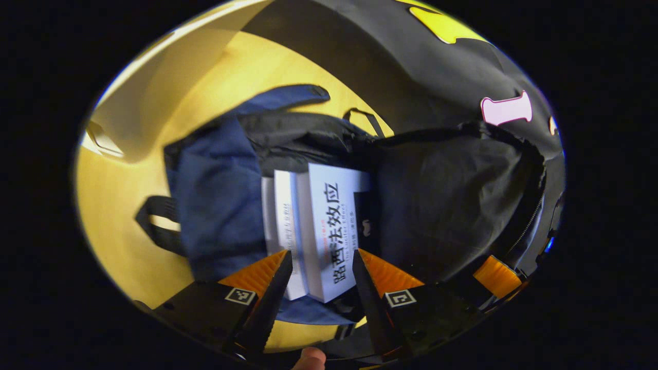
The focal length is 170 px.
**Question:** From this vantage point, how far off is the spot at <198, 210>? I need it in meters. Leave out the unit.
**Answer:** 0.113

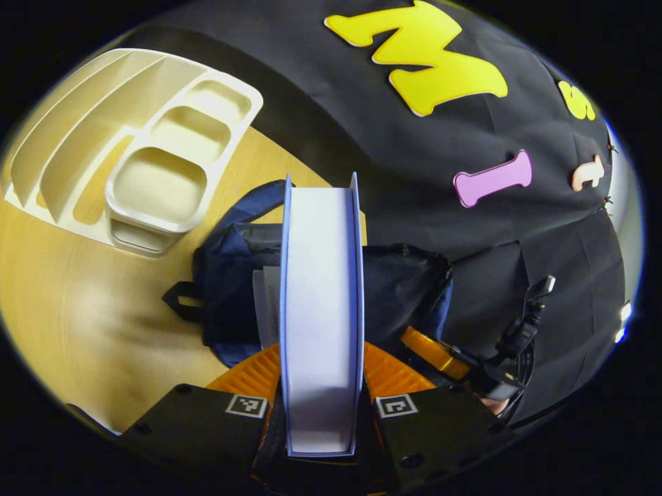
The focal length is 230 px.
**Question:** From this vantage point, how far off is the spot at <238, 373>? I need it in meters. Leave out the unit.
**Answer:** 0.091

